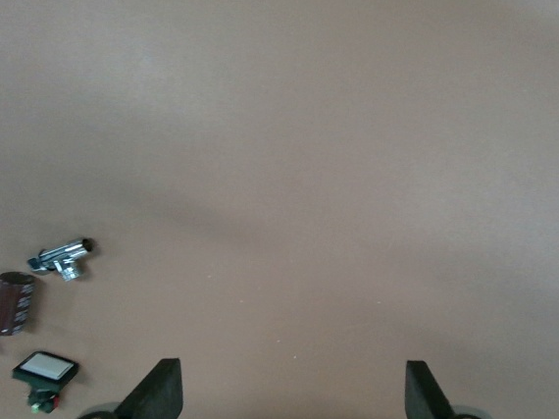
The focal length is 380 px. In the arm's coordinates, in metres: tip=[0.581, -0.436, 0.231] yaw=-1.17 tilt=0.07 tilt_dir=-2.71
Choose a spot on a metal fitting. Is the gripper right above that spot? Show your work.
Metal fitting: pixel (60, 258)
Spot straight below the gripper: (306, 262)
Error right in the picture: about -0.246 m
Error up in the picture: about 0.013 m
Picture right, in the arm's axes = (cos(yaw), sin(yaw)) = (cos(-1.17), sin(-1.17)) = (0.390, -0.921)
Picture up, in the arm's axes = (-sin(yaw), cos(yaw)) = (0.921, 0.390)
Move = error right * picture right + error up * picture up = -0.246 * (0.390, -0.921) + 0.013 * (0.921, 0.390) = (-0.084, 0.232) m
Goal = tip + move = (0.581, -0.436) + (-0.084, 0.232) = (0.497, -0.204) m
Length of the move = sqrt((-0.084)^2 + 0.232^2) = 0.247 m
Lined up (within 0.02 m)? 0.247 >= 0.02, so no
